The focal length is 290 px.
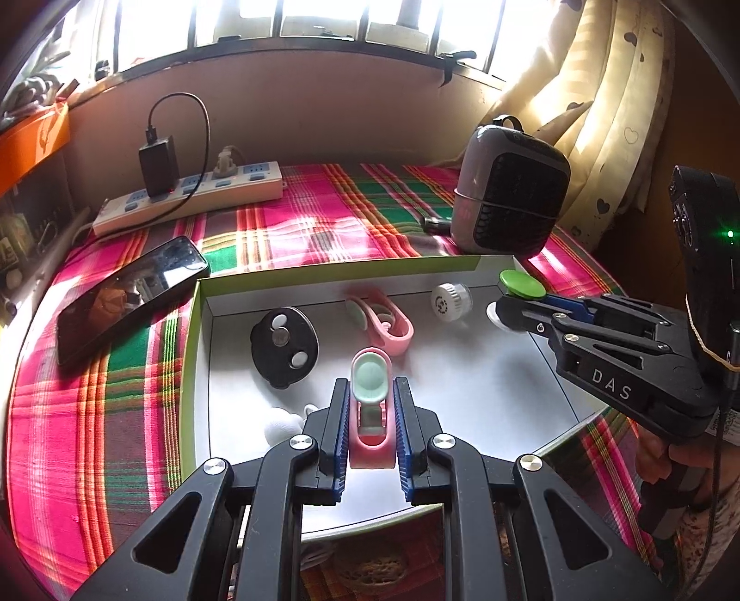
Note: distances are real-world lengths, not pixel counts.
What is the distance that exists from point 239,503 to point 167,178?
1.126 feet

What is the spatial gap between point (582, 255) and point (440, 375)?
0.354 meters

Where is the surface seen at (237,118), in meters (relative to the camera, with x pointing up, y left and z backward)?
(0.306, 0.207, -0.333)

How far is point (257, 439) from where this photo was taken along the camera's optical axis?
130 millimetres

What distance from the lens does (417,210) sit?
1.074 feet

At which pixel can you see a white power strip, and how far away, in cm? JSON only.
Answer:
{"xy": [194, 197], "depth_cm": 25.5}

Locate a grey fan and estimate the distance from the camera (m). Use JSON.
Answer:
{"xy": [509, 194], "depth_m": 0.217}

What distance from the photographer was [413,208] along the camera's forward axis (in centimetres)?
33.0

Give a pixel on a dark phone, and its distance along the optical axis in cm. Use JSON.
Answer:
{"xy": [130, 296], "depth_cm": 16.5}

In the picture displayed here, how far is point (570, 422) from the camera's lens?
156 mm

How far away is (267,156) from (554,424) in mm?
509

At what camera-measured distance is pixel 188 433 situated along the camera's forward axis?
0.098m

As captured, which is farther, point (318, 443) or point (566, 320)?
point (566, 320)

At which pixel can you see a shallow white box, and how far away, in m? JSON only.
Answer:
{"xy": [463, 384], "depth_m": 0.171}

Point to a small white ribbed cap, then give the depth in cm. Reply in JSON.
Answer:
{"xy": [451, 301], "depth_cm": 18.5}

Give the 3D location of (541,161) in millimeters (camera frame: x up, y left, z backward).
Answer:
(136, -153, -194)

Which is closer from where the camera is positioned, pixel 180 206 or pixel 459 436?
pixel 459 436

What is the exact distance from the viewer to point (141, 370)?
14.1 cm

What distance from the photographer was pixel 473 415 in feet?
0.517

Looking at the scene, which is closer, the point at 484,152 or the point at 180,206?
the point at 484,152

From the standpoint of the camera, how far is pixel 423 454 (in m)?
0.074

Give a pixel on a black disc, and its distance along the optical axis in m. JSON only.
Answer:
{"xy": [285, 347], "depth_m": 0.150}

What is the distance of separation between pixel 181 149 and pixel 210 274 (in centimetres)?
31.2
